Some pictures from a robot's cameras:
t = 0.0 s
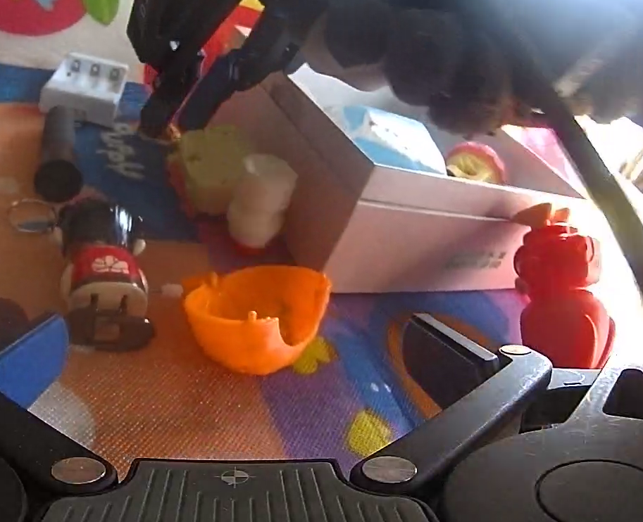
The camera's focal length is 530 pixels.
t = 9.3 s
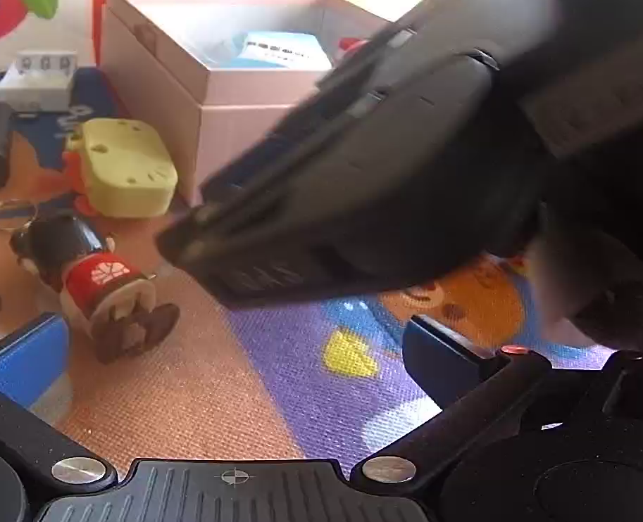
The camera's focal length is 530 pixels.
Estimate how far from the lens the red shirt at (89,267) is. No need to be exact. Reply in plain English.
Around 16 centimeters.

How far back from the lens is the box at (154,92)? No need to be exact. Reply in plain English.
I'd say 26 centimeters.

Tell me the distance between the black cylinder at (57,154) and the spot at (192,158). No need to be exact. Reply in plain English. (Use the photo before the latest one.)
~7 centimeters

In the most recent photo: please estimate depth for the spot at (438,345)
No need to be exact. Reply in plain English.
That's 12 centimeters.

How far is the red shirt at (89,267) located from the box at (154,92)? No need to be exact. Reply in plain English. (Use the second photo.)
Best guess: 13 centimeters.

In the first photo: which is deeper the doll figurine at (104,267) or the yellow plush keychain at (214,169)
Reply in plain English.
The yellow plush keychain.

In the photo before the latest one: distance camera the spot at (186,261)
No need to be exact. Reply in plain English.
Its depth is about 23 centimeters.

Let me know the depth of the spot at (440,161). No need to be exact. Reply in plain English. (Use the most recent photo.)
I'd estimate 8 centimeters.

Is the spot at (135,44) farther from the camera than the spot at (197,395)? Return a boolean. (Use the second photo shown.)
true

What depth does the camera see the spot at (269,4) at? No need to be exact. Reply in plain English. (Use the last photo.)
Around 39 centimeters.

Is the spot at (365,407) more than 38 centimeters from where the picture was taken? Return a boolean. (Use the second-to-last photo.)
false

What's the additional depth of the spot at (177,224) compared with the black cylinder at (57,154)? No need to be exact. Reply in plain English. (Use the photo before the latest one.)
The spot at (177,224) sits 3 centimeters further back.

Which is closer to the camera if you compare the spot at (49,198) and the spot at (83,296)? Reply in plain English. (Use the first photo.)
The spot at (83,296) is closer to the camera.

